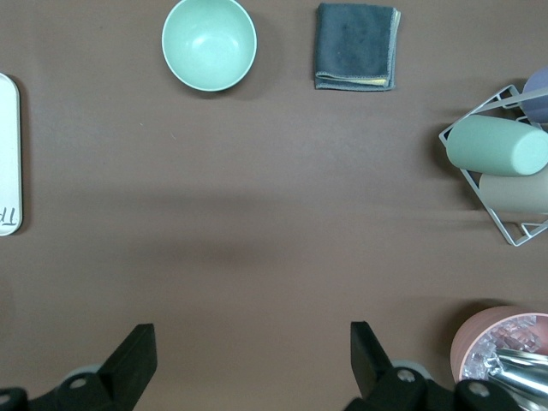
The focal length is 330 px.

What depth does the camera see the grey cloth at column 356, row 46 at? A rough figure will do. 50 cm.
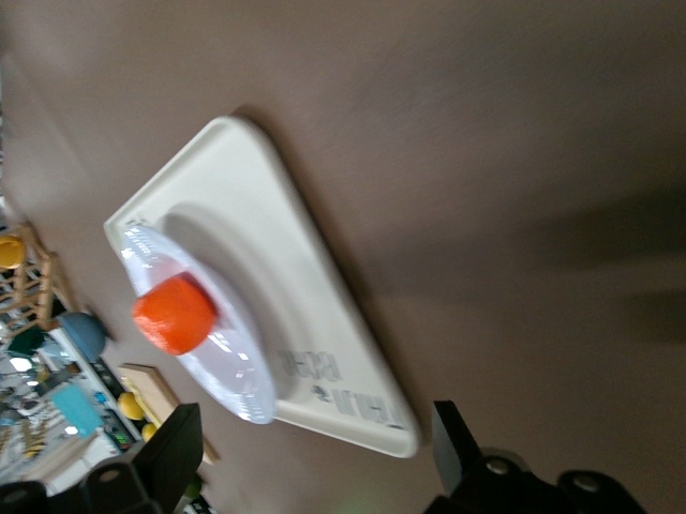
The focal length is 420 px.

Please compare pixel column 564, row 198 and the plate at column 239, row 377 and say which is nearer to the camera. Pixel column 564, row 198.
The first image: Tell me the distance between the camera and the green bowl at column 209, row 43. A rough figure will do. 51 cm.
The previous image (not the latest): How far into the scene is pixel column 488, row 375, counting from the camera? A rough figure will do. 51 cm.
